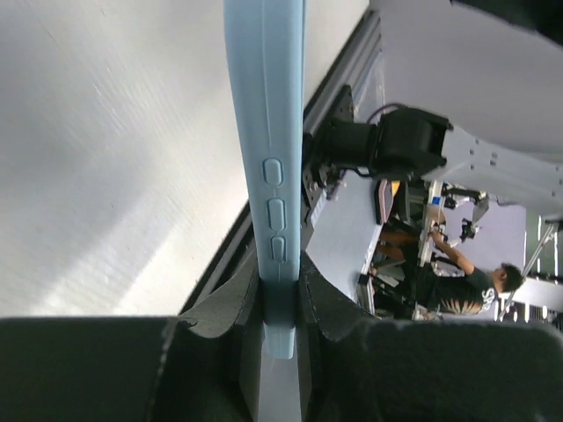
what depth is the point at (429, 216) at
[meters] around 3.012 m
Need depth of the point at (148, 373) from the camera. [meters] around 0.031 m
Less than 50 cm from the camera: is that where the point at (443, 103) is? no
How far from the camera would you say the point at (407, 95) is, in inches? around 28.7 in
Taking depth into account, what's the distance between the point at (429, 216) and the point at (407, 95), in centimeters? around 251.3 cm
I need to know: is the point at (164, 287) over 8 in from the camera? yes
